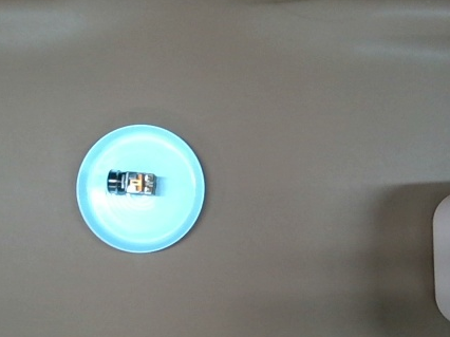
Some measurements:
### Is the orange switch less or more of a hazard to an arm working on the right side of the view than to one on the left?
[1] more
[2] less
2

### If this photo were flipped left-to-right, on which side would the orange switch appear, right or left?
[1] right
[2] left
1

### Would lifting the light blue plate located at (x=142, y=230) straight up in the picture leave it on the right side of the image?
[1] no
[2] yes
1

